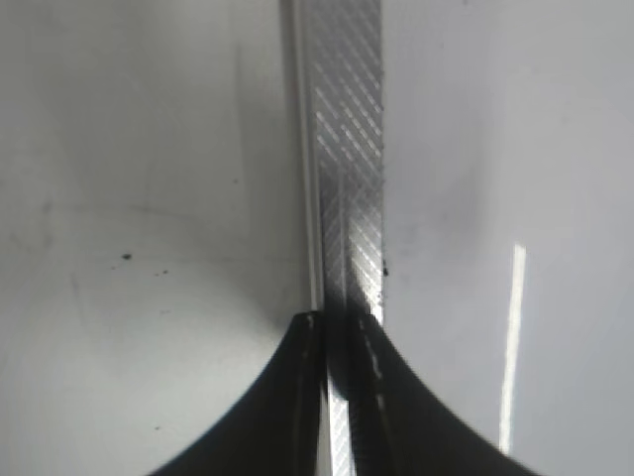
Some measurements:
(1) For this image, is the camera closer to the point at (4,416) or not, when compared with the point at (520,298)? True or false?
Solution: true
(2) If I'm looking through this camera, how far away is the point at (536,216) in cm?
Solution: 13.2 centimetres
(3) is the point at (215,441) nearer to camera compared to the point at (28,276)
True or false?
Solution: true
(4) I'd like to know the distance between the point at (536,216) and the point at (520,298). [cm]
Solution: 2.4 centimetres
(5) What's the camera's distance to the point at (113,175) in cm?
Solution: 10.8 centimetres
